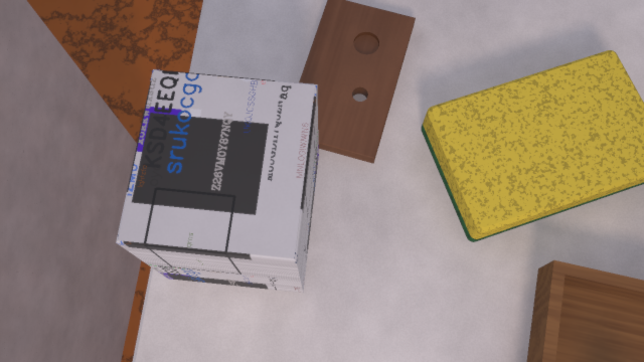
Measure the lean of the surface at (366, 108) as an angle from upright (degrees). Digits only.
90
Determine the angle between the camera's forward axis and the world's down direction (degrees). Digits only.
18
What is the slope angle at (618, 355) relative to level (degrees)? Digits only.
0
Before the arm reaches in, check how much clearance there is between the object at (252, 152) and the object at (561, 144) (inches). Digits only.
2.3
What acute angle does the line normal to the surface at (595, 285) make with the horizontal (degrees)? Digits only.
4
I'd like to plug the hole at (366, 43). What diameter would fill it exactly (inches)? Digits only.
0.6
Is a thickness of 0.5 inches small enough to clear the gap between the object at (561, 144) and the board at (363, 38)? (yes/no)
Yes
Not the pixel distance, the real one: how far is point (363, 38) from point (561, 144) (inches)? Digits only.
4.9
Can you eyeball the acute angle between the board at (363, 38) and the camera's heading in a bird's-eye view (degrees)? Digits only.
17
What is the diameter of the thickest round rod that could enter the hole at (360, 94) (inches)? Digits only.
0.3
